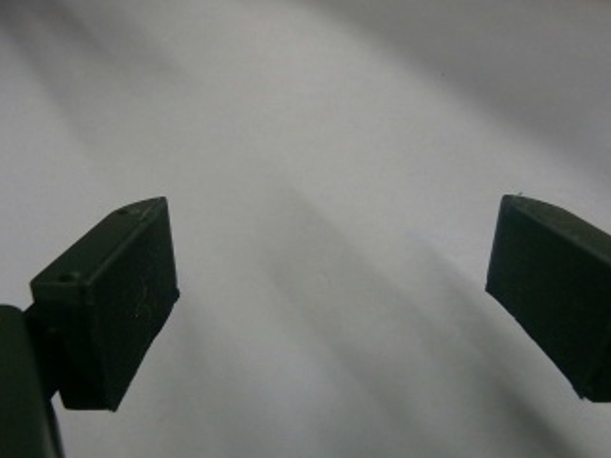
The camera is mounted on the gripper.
The depth of pixel (463, 260) is 12.6 cm.
Pixel (273, 249) lies at roughly 14.1 cm from the camera.
The difference in camera distance, pixel (153, 172) minus pixel (105, 348), is 9.8 cm.
Seen from the camera, pixel (54, 214) lies at a depth of 17.0 cm.
From the lens, pixel (518, 397) is about 10.8 cm away.
